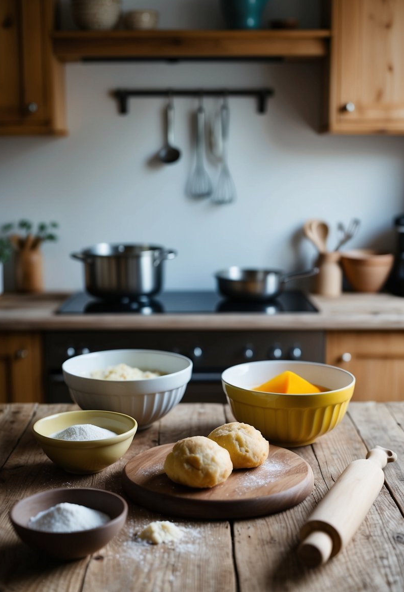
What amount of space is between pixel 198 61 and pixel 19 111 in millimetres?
792

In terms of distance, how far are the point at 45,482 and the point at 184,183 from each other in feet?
6.57

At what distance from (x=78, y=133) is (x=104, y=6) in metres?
0.55

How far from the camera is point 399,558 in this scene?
0.82m

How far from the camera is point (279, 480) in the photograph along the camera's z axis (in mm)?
990

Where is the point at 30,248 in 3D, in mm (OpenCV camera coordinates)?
(-757, -210, 2829)

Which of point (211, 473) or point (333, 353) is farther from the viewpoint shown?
point (333, 353)

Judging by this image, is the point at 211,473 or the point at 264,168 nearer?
the point at 211,473

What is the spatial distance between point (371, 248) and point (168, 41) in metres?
1.27

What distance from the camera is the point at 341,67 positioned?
251 centimetres

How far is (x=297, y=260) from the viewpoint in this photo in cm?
291

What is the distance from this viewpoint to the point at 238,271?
2.71 meters

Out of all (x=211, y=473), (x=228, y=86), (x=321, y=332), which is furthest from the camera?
(x=228, y=86)

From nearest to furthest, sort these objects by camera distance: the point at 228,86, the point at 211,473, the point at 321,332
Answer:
the point at 211,473 < the point at 321,332 < the point at 228,86

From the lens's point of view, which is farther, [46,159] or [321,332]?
[46,159]

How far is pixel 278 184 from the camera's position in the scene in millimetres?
2870

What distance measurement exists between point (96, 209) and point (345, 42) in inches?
49.5

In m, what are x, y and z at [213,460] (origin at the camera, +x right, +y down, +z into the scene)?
(0.02, 0.24, 0.95)

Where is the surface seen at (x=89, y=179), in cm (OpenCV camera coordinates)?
(-50, -52, 287)

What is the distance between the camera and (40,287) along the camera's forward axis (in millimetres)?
2865

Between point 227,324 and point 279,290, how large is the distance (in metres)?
0.34

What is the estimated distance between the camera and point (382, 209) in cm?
290

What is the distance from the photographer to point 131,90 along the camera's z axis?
9.18 feet
